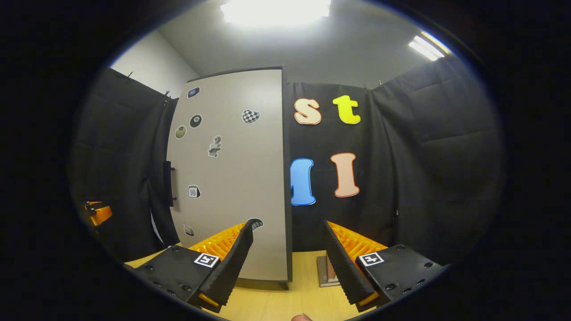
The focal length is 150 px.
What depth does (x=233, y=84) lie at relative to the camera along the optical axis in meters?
0.363

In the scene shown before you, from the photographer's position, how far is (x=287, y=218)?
1.093 feet

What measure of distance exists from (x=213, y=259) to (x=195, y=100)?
485 millimetres

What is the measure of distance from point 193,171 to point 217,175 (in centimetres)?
7.4

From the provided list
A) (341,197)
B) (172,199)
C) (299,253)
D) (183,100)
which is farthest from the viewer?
(341,197)

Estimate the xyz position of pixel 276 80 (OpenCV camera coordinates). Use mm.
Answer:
(-31, -300, 375)

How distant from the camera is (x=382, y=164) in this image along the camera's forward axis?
74.1cm

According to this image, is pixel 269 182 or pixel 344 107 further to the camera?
pixel 344 107

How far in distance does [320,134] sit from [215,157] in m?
0.678

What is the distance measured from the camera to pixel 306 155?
0.824 metres

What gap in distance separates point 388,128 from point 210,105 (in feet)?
3.219

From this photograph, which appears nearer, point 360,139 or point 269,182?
point 269,182

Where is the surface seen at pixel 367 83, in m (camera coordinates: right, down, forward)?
(0.746, -0.839, 0.951)

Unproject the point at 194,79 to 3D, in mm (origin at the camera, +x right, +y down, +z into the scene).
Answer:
(-335, -351, 345)

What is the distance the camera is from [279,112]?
1.174 ft

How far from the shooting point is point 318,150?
2.716ft

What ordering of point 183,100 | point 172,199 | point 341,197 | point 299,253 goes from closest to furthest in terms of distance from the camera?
1. point 172,199
2. point 183,100
3. point 299,253
4. point 341,197

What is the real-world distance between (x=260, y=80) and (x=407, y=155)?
84.1 centimetres

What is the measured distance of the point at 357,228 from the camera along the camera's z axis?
706 millimetres

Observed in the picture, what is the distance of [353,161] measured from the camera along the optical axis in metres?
0.802

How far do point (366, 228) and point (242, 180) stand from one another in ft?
2.674

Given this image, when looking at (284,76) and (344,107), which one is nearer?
(284,76)

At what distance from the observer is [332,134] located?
84.9cm
